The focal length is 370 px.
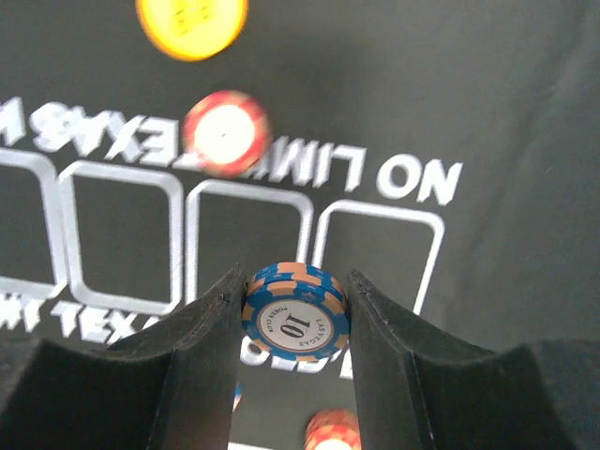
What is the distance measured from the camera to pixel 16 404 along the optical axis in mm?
33

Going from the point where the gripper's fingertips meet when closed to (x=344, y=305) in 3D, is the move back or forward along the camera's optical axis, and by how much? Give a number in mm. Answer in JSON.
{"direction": "back", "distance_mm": 20}

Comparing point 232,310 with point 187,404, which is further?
point 232,310

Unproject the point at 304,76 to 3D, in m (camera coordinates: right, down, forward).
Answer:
(0.002, -0.078, 0.189)

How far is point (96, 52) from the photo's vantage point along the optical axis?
19.0 centimetres

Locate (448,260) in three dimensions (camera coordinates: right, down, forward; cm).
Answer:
(9.0, 1.9, 22.2)

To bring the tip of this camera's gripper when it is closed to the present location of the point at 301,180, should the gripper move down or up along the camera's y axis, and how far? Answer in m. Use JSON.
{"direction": "up", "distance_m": 0.047}

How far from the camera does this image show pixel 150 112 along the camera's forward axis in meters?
0.200

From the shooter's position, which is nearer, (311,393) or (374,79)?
(374,79)

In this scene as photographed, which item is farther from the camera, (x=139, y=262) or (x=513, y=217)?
(x=139, y=262)

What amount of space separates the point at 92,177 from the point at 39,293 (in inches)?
3.90

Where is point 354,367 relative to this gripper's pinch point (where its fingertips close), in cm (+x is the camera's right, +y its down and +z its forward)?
(2.0, 2.8, -2.3)

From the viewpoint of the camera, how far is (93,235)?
230mm

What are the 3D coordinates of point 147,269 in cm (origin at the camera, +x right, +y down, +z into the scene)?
(-9.9, 2.6, 23.7)

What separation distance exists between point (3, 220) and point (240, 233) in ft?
0.499

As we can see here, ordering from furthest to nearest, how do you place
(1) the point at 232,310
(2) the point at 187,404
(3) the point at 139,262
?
1. (3) the point at 139,262
2. (1) the point at 232,310
3. (2) the point at 187,404

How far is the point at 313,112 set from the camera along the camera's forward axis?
195 mm

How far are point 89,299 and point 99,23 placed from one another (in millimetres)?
170

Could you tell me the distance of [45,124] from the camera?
20.6 centimetres

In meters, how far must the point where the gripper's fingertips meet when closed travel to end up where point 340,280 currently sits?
0.088

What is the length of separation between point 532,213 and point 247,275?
17.3 cm

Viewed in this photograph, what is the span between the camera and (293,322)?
0.130 meters

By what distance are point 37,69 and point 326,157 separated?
163mm

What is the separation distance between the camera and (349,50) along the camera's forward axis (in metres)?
0.183

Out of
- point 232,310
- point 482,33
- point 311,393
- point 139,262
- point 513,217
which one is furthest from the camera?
point 311,393

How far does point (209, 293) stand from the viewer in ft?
0.367
